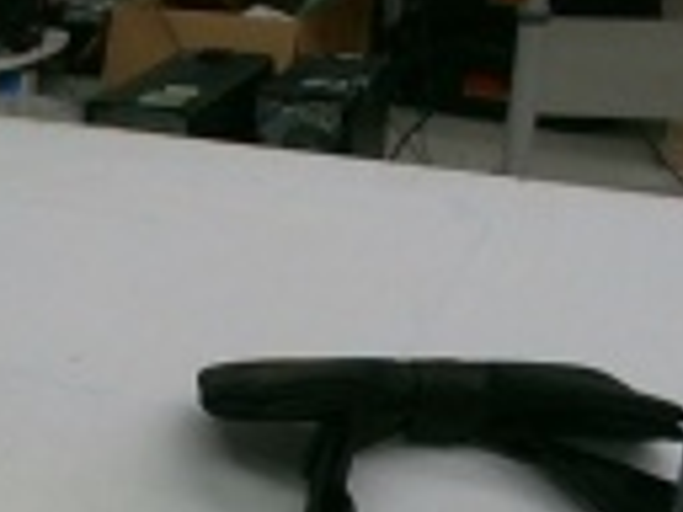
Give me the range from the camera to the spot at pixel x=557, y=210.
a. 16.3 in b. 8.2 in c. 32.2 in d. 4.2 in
a
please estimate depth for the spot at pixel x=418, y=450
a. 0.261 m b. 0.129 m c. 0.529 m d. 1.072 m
a
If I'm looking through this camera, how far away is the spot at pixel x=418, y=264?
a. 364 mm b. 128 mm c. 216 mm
a
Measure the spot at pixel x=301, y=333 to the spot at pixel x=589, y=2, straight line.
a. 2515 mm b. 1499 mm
a
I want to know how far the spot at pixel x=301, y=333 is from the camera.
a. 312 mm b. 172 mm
a
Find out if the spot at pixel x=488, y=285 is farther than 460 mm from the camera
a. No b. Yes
a
